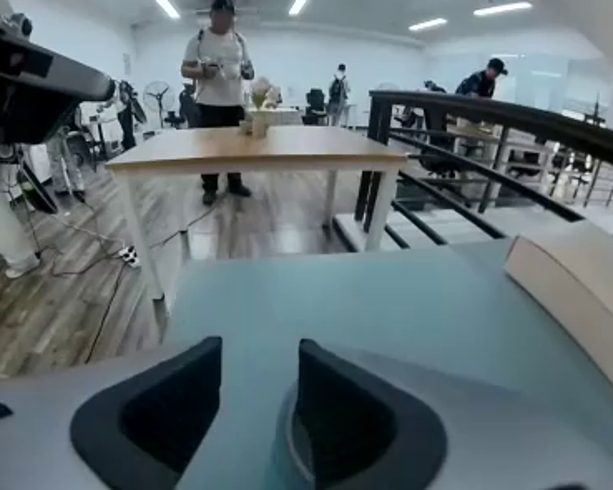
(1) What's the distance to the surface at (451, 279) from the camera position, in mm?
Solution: 323 mm.
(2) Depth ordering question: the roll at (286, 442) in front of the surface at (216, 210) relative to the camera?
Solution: Yes.
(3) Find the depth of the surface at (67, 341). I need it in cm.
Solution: 84.9 cm.
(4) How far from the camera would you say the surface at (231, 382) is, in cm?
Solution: 18.8 cm.
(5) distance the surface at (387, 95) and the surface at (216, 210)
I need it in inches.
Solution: 61.1 in.
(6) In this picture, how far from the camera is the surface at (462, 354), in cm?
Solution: 22.8 cm.
